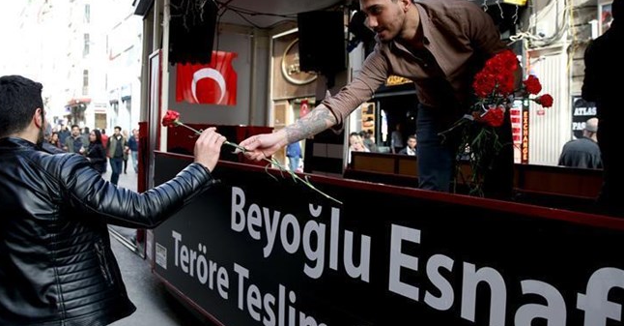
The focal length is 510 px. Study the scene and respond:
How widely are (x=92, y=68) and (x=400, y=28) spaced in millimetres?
45459

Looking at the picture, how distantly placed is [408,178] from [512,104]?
171 cm

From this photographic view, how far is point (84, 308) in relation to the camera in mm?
1725

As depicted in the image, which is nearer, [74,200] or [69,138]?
[74,200]

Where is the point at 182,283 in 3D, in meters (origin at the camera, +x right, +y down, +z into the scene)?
(-1.06, 0.98, 4.11)

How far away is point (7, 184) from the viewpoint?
1660 millimetres

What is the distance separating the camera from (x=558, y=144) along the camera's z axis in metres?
10.5

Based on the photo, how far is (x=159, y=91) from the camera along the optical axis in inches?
216

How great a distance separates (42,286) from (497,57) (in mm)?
1934

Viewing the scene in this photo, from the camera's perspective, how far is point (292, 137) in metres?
2.52

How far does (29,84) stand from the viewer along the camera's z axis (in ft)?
5.92

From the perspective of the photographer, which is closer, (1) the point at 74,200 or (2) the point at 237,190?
(1) the point at 74,200

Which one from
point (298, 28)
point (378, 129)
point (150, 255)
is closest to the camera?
point (150, 255)

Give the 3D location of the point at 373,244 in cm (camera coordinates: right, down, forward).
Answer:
(25, 33, 208)

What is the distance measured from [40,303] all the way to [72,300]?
103mm

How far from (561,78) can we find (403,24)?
9.44 m

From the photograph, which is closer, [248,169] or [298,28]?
[248,169]

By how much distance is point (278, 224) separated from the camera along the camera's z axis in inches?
108

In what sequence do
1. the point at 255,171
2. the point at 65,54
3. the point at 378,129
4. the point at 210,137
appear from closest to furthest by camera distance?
the point at 210,137 < the point at 255,171 < the point at 378,129 < the point at 65,54

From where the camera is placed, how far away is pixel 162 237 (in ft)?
15.0

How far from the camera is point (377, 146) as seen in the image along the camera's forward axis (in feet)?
43.5

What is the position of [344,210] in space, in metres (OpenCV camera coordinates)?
(0.14, 0.21, 2.25)

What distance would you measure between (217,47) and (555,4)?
22.6ft
